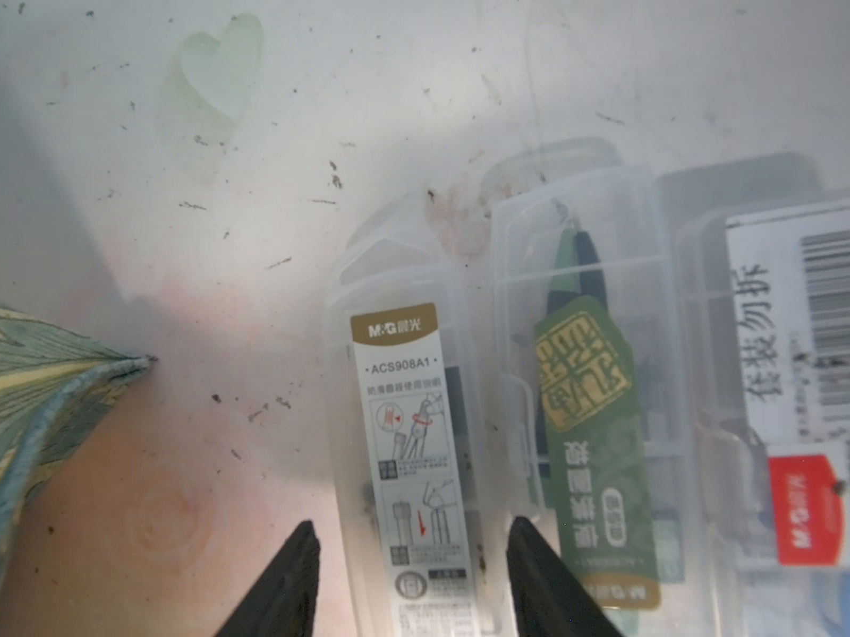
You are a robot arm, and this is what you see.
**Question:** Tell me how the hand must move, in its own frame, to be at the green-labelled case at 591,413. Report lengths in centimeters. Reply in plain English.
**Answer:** Move 4.5 cm to the right, 3.2 cm up and 0.7 cm forward.

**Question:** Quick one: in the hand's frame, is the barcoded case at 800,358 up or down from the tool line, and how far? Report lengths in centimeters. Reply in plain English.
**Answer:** Approximately 4.7 cm up.

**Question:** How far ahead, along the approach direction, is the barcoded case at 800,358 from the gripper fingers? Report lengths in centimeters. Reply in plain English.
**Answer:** Still 0.6 cm.

